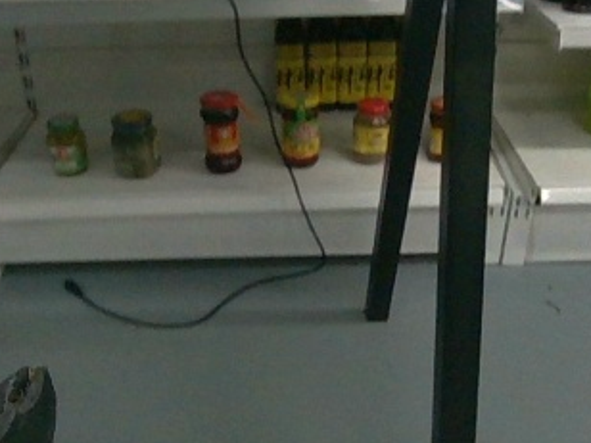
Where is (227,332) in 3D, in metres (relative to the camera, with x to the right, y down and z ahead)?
(-0.110, 0.180, 1.245)

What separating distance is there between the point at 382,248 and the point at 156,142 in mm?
456

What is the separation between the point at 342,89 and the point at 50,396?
149.3 centimetres

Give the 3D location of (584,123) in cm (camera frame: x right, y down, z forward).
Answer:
(57.4, -19.6, 152.8)

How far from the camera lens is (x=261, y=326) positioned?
4.131 feet

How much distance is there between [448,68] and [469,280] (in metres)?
0.192

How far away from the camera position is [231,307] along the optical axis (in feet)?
4.264

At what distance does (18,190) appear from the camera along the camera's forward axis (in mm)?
1322

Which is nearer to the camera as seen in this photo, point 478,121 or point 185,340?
point 478,121

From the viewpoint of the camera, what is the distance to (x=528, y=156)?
140.0cm

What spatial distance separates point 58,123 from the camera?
132.6cm

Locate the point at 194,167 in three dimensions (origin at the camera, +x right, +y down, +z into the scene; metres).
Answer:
(-0.180, -0.097, 1.372)

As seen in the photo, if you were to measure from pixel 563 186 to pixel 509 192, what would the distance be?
0.089m

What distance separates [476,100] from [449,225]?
0.380 ft

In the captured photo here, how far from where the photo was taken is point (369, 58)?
5.011ft

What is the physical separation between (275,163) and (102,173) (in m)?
0.308

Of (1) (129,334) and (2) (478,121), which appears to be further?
(1) (129,334)

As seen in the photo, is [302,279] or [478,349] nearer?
[478,349]

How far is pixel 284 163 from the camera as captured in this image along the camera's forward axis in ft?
4.527

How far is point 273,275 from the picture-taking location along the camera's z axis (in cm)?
138.3

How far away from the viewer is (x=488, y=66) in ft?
1.936
